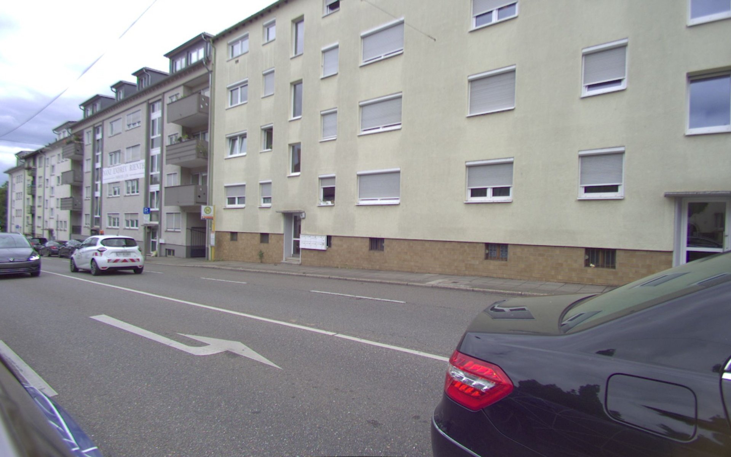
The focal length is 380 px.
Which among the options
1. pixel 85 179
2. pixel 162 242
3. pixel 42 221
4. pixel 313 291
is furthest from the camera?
pixel 42 221

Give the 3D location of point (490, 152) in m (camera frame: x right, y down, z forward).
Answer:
(4.33, -2.41, 12.60)

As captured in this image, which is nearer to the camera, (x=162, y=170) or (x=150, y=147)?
(x=162, y=170)

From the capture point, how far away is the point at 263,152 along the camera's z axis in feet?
66.9

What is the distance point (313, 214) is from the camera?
17.9 meters

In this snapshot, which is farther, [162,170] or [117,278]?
[162,170]

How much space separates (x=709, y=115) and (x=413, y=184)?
390 inches

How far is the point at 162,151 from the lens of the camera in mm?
28199

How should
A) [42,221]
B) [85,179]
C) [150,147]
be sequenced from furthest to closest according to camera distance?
[42,221] → [85,179] → [150,147]

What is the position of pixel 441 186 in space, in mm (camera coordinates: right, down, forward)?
(2958, -1444, 13682)

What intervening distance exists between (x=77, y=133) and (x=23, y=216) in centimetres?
2709

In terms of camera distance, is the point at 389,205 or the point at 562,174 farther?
the point at 389,205

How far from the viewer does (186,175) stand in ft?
87.6

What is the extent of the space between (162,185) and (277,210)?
13.6 metres

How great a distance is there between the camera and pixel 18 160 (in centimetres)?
6210

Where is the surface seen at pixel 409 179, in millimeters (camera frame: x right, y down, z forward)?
(1897, -1761, 14574)

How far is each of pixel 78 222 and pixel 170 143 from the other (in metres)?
23.7

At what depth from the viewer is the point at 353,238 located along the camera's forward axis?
16320 mm

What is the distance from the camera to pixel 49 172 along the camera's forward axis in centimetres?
4835

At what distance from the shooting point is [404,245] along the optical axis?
14.7 meters

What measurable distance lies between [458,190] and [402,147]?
2.94m

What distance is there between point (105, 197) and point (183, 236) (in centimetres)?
1579

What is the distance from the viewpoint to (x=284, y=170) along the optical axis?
19264 millimetres
